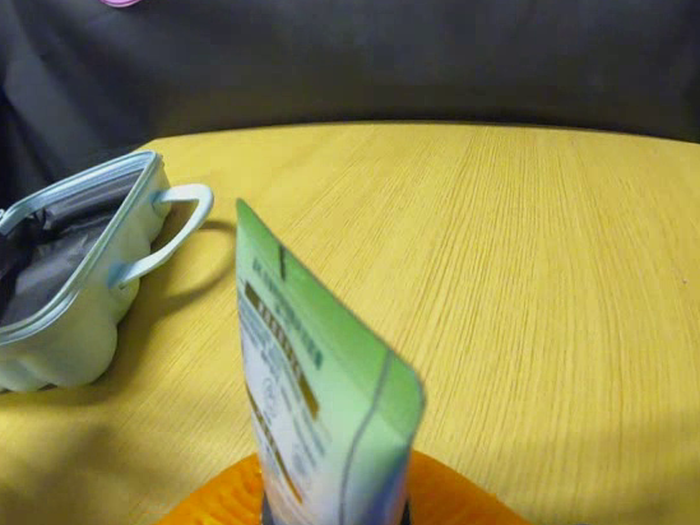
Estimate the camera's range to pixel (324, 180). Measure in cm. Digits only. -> 44.5
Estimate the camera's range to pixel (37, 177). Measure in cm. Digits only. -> 94.4
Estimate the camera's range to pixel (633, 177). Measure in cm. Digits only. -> 34.6
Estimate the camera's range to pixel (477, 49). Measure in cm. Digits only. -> 46.4
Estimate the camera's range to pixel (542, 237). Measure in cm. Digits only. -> 29.1
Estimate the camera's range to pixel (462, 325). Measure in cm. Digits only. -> 23.4
